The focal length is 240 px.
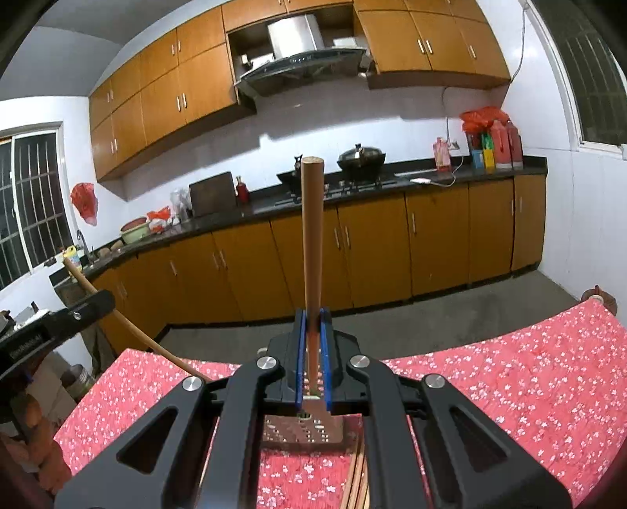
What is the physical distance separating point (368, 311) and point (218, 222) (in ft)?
3.613

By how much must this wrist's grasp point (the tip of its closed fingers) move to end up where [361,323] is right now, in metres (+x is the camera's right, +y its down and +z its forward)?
(0.293, 0.390, 1.291)

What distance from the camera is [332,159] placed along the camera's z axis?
5.606 feet

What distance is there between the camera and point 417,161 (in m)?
1.628

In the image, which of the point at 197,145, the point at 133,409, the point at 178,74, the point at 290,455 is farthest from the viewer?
the point at 197,145

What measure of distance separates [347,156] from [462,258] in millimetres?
965

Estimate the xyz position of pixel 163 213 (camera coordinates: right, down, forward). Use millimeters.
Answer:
(-1369, -372, 1887)

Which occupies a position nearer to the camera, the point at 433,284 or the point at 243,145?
the point at 433,284

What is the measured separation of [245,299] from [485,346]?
1.440m

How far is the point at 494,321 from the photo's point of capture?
41.74 inches

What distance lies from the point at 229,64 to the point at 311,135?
831mm

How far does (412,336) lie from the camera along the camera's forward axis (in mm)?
1196

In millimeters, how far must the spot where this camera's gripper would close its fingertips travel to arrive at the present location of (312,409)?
122

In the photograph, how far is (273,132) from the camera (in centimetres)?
167.4

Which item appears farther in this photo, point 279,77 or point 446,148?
point 446,148

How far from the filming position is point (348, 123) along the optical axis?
63.15 inches

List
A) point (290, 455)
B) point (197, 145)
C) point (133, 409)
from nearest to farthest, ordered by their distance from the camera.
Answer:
point (290, 455)
point (133, 409)
point (197, 145)

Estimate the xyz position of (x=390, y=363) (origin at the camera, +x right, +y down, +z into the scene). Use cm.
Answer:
(12.7, 17.9, 35.5)

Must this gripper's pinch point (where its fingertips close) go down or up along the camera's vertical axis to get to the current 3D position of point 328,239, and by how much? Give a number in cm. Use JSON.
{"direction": "up", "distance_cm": 11.9}

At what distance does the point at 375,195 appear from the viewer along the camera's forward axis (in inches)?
48.64

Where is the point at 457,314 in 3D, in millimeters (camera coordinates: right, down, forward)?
(867, 362, 1235)

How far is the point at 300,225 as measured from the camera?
1.329 metres

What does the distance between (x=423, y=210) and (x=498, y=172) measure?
637mm

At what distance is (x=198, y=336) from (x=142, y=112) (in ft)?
6.000

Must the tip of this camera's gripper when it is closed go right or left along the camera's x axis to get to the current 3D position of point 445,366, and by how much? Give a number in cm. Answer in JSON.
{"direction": "right", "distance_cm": 20.9}

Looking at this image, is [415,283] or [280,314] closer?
[415,283]

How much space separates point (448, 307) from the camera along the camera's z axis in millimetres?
1318
